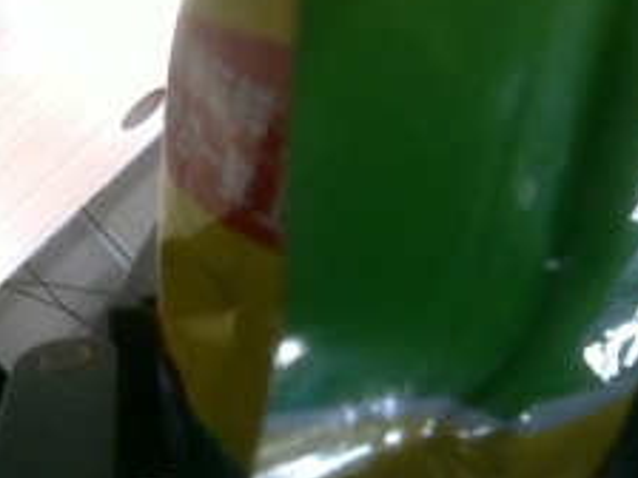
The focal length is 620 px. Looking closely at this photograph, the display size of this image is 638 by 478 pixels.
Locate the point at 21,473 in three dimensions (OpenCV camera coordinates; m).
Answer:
(-0.028, 0.022, 0.057)

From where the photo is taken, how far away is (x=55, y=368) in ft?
0.233

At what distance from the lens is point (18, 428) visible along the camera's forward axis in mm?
62

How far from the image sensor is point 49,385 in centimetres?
6.8

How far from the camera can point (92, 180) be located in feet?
2.237

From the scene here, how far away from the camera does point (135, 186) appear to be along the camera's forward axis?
245.1 cm

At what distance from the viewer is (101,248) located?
97.12 inches

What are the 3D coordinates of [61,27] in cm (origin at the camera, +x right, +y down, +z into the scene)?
(-15.5, -12.7, 35.5)

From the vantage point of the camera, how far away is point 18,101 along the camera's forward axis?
1.291 ft

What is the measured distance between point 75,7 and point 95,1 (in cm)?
1.6

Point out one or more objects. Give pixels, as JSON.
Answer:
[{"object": "pouch", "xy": [445, 155]}]

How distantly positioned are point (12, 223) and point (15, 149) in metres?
0.178

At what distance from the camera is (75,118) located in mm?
491
